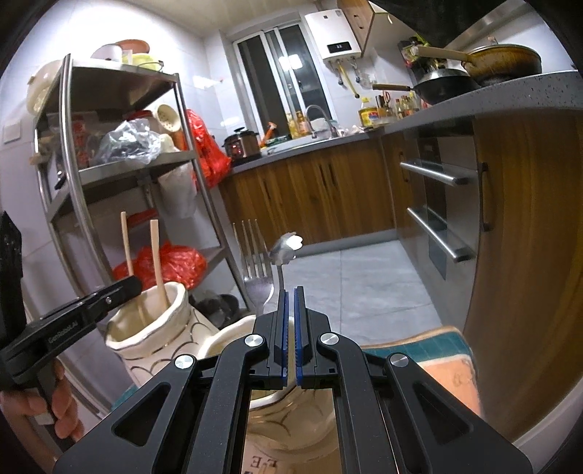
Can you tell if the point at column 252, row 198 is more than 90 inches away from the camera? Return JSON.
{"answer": false}

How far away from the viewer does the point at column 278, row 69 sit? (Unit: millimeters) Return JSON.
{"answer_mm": 1740}

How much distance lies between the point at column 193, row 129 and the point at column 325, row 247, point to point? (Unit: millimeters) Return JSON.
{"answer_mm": 1244}

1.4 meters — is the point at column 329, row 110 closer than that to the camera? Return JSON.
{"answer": false}

